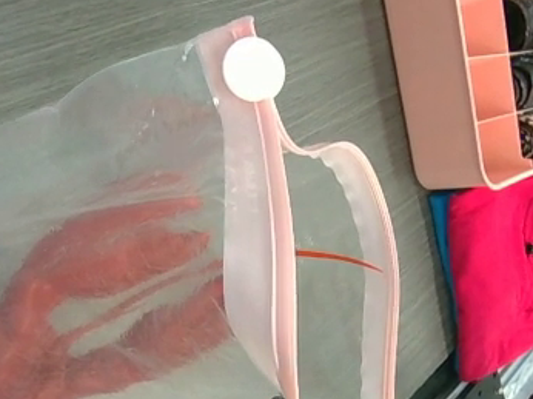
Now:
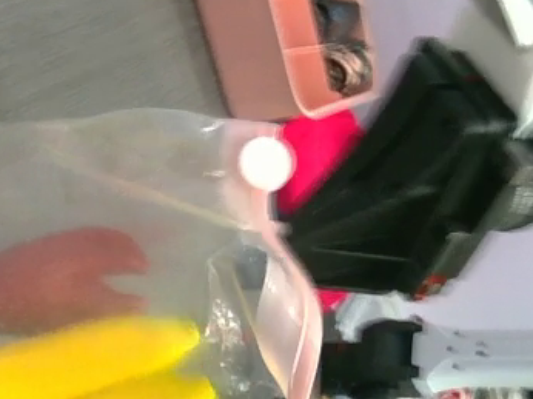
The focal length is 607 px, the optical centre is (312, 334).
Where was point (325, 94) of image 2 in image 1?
[515, 162]
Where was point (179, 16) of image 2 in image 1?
[377, 89]
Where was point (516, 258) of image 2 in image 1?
out of view
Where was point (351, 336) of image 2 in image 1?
out of view
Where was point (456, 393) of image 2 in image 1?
out of view
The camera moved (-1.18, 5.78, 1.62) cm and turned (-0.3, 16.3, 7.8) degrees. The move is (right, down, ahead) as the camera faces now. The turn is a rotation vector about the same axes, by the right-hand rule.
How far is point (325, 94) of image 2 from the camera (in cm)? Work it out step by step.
Match in image 1: (515, 162)
Lens distortion: small
Without the rotation = (515, 162) rotated by (0.3, -16.3, -7.8) degrees = (312, 153)
Disparity in y = 153 − 94 = 59 px
Pixels from centre = 153 − 334 = -181 px
Depth = (focal length × move down − pixels from centre × move ahead) ÷ disparity = (607 × 5.78 − (-181) × 1.62) ÷ 59 = (3508.46 − (-293.22)) ÷ 59 = 3801.68 ÷ 59 = 64.4 cm
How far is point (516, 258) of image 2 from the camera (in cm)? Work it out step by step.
Match in image 1: out of view, so can't triangulate
Depth by eye ≈ 86.1 cm
